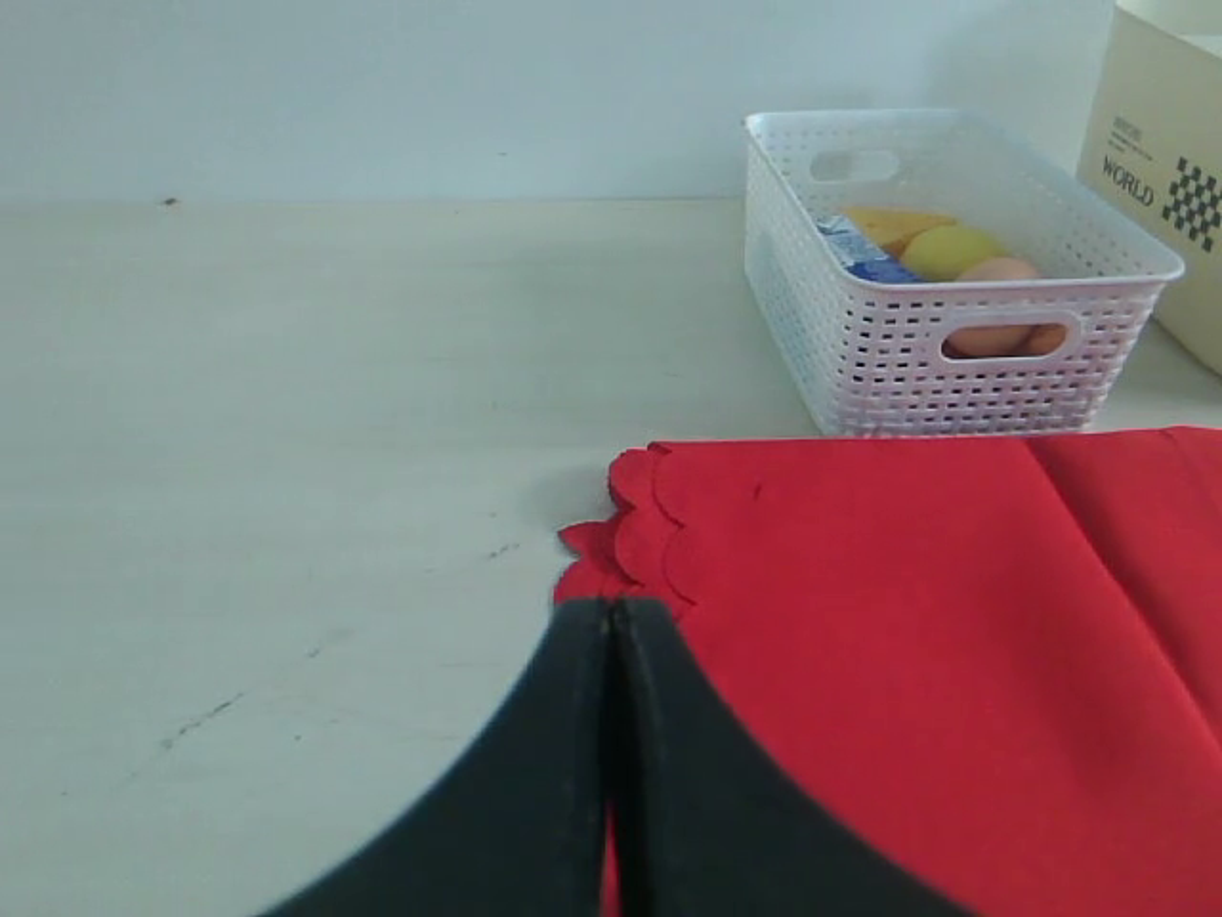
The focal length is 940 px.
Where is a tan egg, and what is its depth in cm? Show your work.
Position in the image: (974, 342)
Opposite edges: (949, 344), (1024, 340)
Span in the image = √((1024 - 949)² + (344 - 340)²) = 75 px
Physical span ≈ 3.3 cm
Distance from the camera = focal length × physical span / span in the image = 940 × 3.3 / 75 = 41.4 cm
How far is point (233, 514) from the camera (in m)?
0.39
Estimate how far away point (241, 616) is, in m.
0.35
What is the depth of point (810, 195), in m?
0.57
